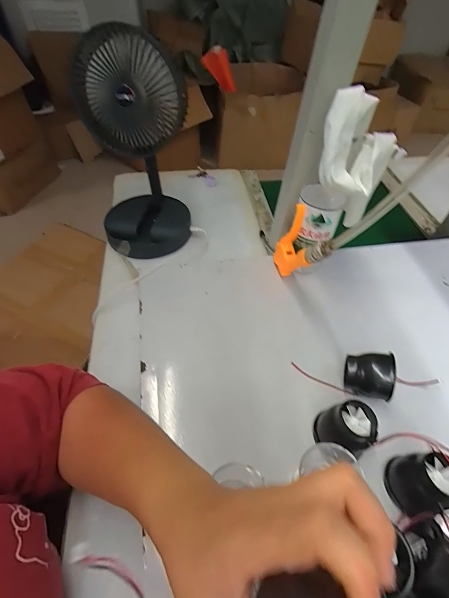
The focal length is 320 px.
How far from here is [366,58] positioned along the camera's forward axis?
193.7 centimetres

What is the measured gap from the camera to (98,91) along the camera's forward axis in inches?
18.38

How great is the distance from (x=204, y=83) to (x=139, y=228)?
6.015 feet

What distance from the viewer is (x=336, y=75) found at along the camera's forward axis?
0.364 meters

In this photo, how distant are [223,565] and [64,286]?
2.479 ft

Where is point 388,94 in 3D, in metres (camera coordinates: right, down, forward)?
(1.122, -1.402, 2.167)

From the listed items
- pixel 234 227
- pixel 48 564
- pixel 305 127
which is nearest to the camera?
pixel 48 564

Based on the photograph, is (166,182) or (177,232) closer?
(177,232)

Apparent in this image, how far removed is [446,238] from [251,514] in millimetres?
635

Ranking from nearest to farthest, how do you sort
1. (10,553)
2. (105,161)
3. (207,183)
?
(10,553)
(207,183)
(105,161)

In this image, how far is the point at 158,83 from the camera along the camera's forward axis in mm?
433

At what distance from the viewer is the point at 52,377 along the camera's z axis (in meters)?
0.316

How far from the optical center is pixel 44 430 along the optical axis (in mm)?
268

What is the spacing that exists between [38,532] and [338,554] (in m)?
0.249

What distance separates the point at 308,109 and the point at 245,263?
0.780ft

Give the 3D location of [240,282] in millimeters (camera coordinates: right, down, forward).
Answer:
(26, -27, 511)

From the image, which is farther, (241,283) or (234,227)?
(234,227)

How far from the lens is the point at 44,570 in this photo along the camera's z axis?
0.789 ft

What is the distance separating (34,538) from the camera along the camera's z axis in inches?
9.84

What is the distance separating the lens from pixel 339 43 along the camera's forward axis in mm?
340

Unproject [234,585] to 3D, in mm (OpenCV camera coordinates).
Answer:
(5, 138, 153)

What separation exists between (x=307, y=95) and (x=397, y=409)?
1.321 feet

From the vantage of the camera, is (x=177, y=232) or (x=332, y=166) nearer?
(x=332, y=166)
